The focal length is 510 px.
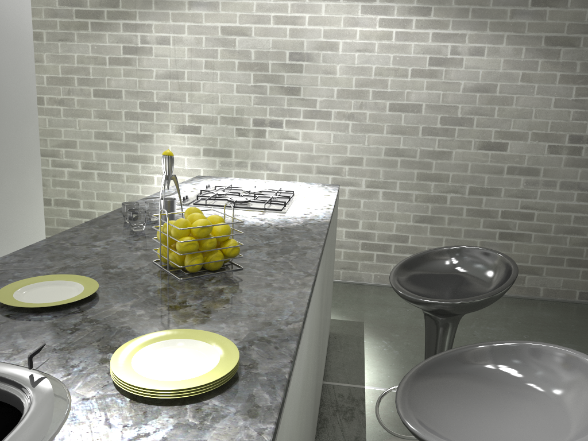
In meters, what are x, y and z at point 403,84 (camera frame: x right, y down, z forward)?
(0.84, -1.05, 3.92)

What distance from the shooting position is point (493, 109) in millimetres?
3871

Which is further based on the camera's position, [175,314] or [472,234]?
[472,234]

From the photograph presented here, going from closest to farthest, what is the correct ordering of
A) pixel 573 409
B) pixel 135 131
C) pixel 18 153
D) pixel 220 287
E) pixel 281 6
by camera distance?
1. pixel 573 409
2. pixel 220 287
3. pixel 18 153
4. pixel 281 6
5. pixel 135 131

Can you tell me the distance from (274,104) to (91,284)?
3050mm

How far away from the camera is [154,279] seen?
134 centimetres

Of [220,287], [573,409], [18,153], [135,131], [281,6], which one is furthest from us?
[135,131]

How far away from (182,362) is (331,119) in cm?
336

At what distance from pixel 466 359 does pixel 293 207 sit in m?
1.25

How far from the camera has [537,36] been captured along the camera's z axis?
373 centimetres

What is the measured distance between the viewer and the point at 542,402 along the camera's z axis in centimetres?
114

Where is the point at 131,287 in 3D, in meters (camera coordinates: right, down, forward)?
(-0.41, 0.17, 1.27)

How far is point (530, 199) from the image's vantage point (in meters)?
3.98

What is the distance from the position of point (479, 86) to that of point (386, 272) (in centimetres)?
163

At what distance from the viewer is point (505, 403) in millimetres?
1154

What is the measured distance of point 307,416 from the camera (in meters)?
1.54

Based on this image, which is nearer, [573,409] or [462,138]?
[573,409]

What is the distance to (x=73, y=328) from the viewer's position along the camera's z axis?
1.04 m

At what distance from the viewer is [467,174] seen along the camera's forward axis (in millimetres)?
3997

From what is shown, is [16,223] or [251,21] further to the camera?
[251,21]

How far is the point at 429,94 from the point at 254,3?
4.97 feet

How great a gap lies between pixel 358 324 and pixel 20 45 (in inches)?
107

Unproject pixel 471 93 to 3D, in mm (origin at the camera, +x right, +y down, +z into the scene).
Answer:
(1345, -966, 3867)
